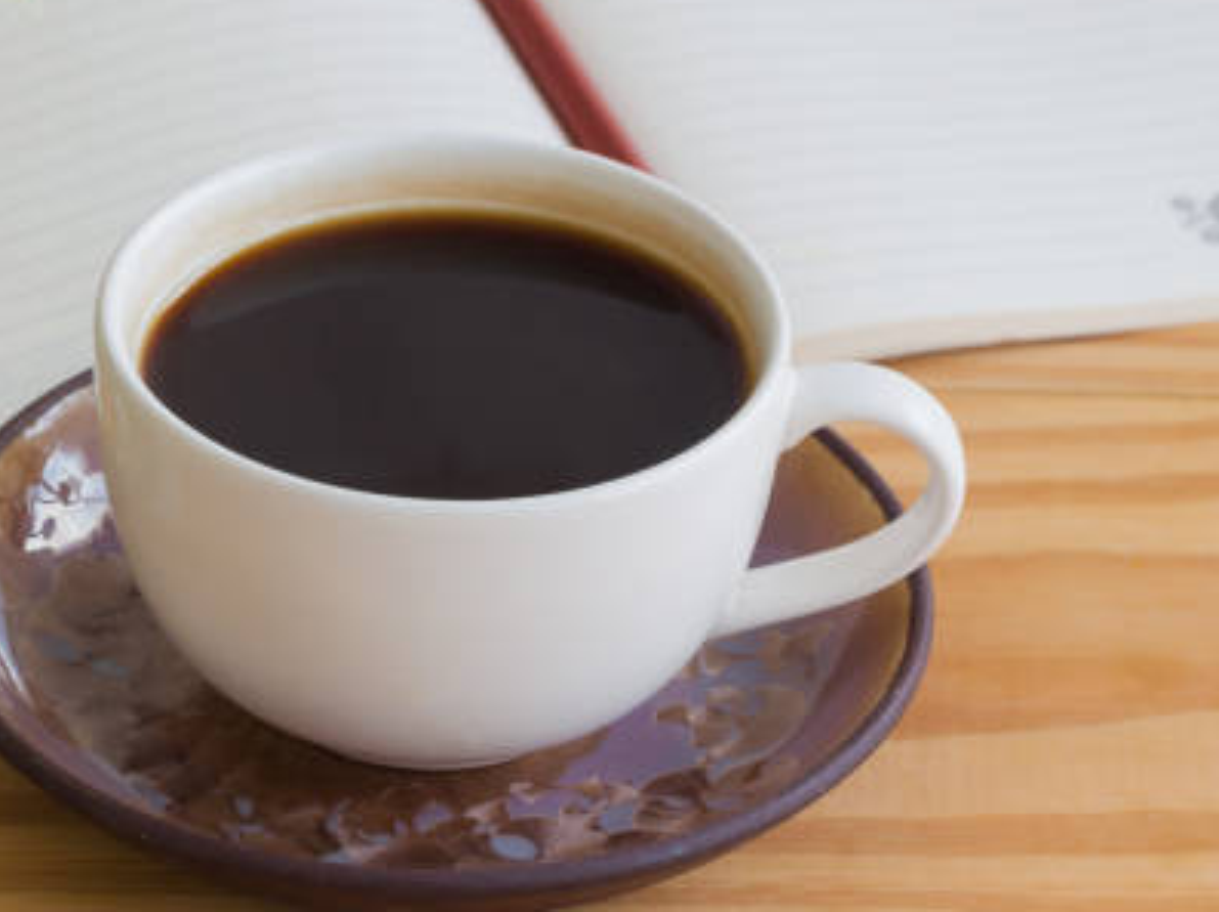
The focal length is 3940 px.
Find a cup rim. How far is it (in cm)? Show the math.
Location: (434, 145)
Edge pixels: (96, 293), (784, 348)
Size in the image = √((784 - 96)² + (348 - 293)²) = 690 px
Physical size ≈ 9.2 cm
Depth = focal length · physical size / size in the image = 3940 · 9.2 / 690 = 52.5 cm
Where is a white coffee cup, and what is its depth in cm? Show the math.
Location: (477, 572)
Edge pixels: (109, 474), (956, 511)
Size in the image = √((956 - 109)² + (511 - 474)²) = 848 px
Physical size ≈ 11.0 cm
Depth = focal length · physical size / size in the image = 3940 · 11.0 / 848 = 51.1 cm
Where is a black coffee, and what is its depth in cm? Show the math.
Location: (449, 354)
Edge pixels: (148, 348), (744, 366)
Size in the image = √((744 - 148)² + (366 - 348)²) = 596 px
Physical size ≈ 8.2 cm
Depth = focal length · physical size / size in the image = 3940 · 8.2 / 596 = 54.2 cm
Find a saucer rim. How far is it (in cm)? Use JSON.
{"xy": [369, 876], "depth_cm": 49.7}
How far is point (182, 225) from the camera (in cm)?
54.7
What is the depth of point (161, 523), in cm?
51.4
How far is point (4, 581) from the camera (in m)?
0.560
